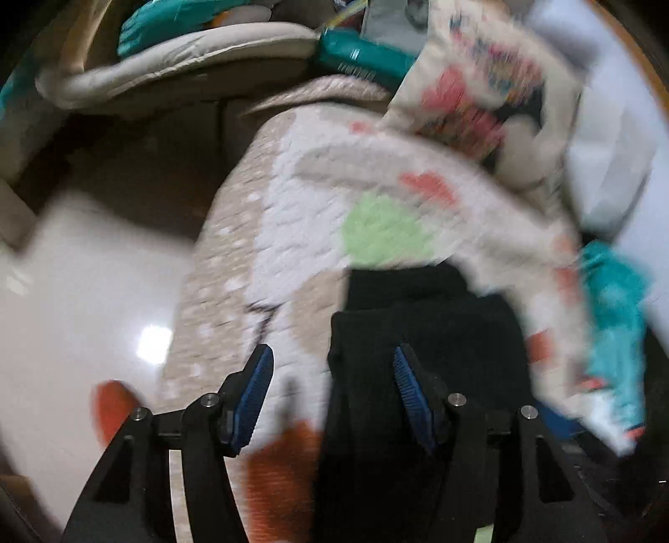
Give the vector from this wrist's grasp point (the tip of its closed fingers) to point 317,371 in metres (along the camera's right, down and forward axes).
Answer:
(-0.010, 0.023, 0.026)

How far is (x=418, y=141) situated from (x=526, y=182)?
19.7cm

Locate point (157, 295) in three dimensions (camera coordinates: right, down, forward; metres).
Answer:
(-0.380, 0.030, 0.456)

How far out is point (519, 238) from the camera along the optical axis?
11.41 inches

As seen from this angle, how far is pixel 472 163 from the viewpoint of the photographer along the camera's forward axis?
330mm

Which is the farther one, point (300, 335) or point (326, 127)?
point (326, 127)

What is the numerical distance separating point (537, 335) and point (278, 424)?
30.8 centimetres

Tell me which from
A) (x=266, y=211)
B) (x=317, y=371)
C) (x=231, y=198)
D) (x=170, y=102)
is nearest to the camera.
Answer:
(x=317, y=371)

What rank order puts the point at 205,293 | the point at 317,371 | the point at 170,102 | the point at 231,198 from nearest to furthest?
the point at 317,371 → the point at 205,293 → the point at 231,198 → the point at 170,102

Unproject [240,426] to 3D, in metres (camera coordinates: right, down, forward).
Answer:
(-0.030, 0.047, 0.069)

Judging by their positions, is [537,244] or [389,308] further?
[537,244]

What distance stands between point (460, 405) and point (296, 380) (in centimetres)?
10.7

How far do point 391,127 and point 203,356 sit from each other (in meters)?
0.365

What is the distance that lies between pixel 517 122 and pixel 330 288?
379 mm

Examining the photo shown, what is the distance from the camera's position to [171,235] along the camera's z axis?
524 millimetres

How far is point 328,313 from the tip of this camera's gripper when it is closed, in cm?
4.7

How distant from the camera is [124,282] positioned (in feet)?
1.437

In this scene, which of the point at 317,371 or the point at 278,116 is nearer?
the point at 317,371

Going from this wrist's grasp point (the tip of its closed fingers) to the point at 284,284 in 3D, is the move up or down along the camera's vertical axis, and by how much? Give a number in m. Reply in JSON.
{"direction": "up", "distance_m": 0.033}

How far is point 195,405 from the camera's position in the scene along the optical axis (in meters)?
0.070

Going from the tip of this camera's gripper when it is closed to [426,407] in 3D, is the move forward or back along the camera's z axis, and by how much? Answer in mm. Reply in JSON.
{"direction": "back", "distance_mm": 58}

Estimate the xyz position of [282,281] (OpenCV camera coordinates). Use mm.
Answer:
(-37, 0, 181)

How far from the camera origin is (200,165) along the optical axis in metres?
0.649

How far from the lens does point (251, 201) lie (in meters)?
0.218

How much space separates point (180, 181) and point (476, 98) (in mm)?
732

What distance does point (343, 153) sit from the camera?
26.0 cm

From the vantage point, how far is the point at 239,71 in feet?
0.831
